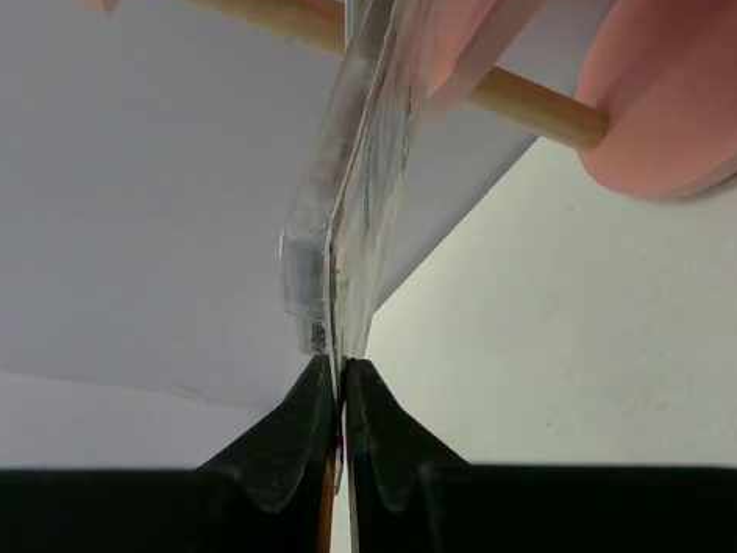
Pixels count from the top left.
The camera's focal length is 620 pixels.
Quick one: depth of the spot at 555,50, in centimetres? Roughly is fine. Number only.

48

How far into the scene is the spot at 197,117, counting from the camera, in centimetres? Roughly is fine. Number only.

53

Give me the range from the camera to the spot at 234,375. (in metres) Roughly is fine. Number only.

0.95

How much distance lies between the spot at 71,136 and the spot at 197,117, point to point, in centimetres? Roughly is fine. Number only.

12

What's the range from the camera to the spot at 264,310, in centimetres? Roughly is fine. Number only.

79

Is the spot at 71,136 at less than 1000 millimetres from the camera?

yes

